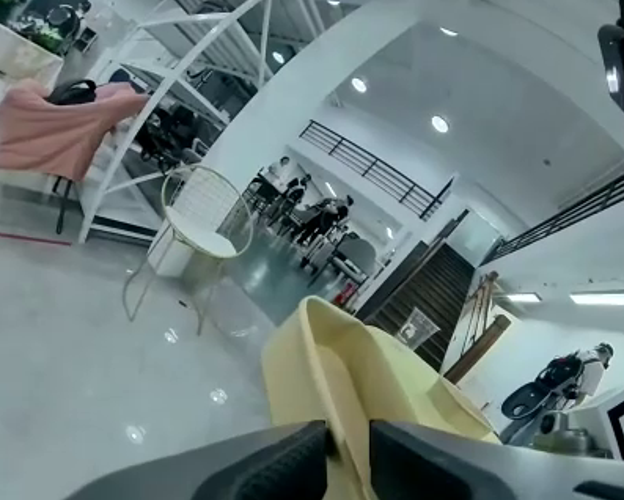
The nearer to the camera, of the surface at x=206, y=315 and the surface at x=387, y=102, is the surface at x=206, y=315.
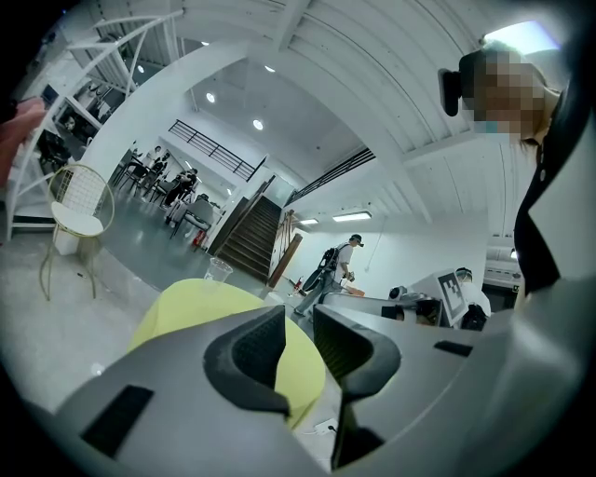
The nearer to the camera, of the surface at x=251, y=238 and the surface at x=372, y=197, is the surface at x=372, y=197.
